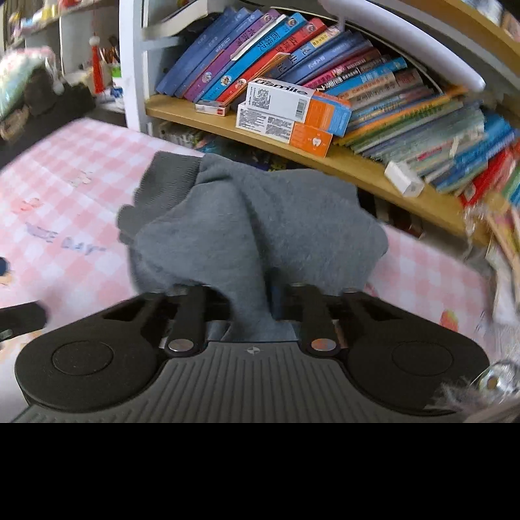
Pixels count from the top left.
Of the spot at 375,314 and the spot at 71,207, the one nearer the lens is the spot at 375,314.
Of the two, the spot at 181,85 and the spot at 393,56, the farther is the spot at 181,85.
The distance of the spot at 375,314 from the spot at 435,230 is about 40.8 cm.
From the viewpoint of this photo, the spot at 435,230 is 35.2 cm away.
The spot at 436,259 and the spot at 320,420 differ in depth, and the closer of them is the spot at 320,420.
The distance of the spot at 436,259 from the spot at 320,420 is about 35.0 cm.
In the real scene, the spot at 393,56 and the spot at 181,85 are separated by 37.3 cm, point to point.
